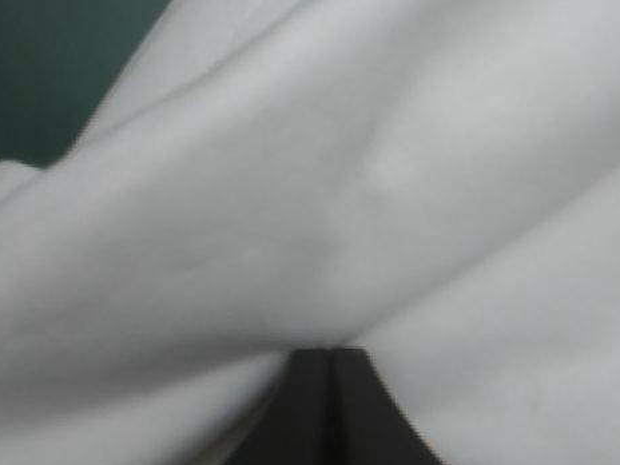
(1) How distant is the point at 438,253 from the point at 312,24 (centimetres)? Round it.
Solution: 5 cm
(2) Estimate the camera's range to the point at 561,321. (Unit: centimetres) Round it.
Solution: 13 cm
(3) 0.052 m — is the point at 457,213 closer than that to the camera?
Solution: No
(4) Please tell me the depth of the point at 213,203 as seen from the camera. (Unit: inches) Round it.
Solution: 4 in
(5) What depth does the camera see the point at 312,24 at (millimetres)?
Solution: 111 mm
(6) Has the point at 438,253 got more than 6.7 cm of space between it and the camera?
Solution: Yes
